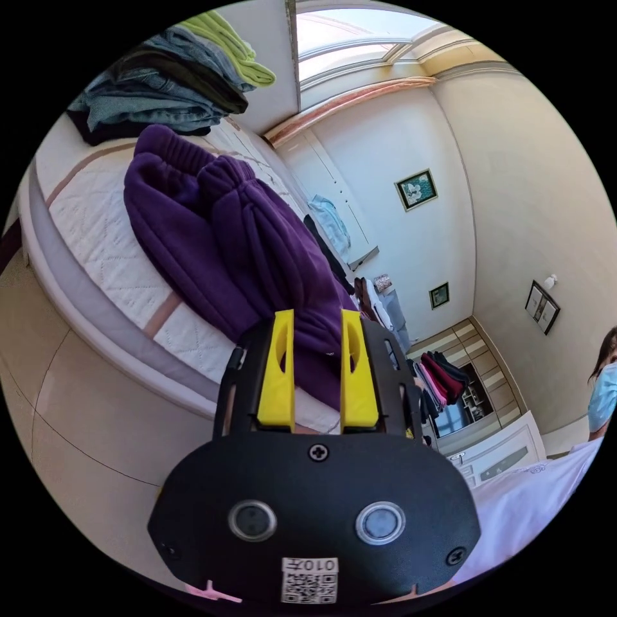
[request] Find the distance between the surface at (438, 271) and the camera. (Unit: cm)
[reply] 323.5 cm
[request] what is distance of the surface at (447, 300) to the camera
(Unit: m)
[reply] 3.772 m
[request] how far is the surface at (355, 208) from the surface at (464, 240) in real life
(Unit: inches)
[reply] 99.8 in
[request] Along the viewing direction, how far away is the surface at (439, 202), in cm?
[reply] 230.0 cm
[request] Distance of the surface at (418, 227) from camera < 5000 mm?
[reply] yes
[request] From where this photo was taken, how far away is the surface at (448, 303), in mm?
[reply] 3833 mm
